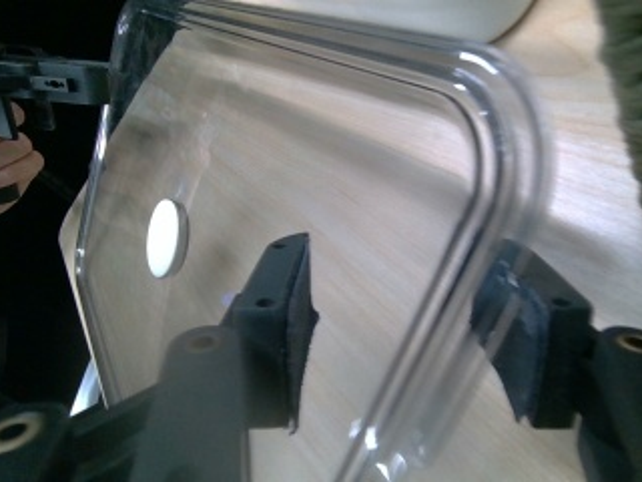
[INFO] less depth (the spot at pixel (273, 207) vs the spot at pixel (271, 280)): the spot at pixel (271, 280)
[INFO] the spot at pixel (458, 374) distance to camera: 0.12 metres
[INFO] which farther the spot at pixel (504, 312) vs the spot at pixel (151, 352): the spot at pixel (151, 352)
